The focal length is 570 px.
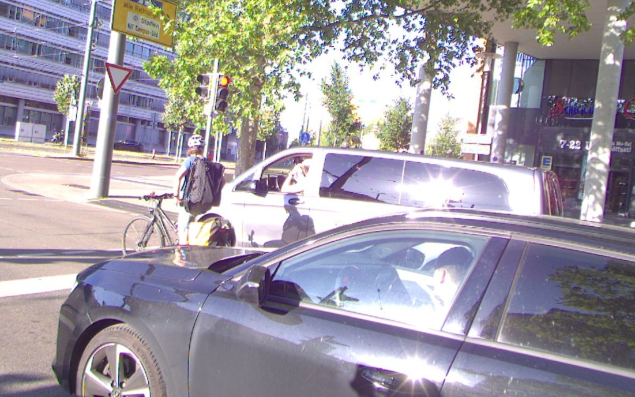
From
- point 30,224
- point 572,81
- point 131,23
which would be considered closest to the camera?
point 30,224

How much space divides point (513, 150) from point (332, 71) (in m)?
13.5

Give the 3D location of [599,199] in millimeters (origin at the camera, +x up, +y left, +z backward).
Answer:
(-28, -11217, -23473)

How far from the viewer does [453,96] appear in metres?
22.0

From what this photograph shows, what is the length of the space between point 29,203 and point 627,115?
32.1m

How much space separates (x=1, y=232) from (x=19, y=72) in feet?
201

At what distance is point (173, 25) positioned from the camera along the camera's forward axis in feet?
50.3

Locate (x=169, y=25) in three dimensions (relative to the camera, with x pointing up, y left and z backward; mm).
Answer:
(4334, 3862, -14381)

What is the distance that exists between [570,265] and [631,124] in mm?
39263

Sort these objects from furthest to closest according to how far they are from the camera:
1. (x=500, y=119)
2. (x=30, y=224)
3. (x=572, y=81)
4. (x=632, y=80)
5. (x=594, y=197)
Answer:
(x=632, y=80) > (x=572, y=81) > (x=500, y=119) > (x=594, y=197) > (x=30, y=224)

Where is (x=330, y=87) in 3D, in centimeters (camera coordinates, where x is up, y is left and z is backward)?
(722, -84, -3835)

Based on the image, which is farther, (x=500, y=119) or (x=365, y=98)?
(x=365, y=98)

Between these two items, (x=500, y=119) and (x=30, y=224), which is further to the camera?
(x=500, y=119)

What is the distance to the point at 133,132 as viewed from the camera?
78.2 m

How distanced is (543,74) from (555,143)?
6.98 metres

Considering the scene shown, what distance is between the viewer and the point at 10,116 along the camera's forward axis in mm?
62129

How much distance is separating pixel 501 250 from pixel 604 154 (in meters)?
23.9

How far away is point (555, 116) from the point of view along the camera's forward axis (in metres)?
36.3

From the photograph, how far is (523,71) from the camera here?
132 feet

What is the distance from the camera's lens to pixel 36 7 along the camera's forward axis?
6149 centimetres

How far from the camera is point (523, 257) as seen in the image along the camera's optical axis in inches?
85.0

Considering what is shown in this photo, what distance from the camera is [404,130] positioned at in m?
44.0

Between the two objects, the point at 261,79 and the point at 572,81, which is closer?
the point at 261,79
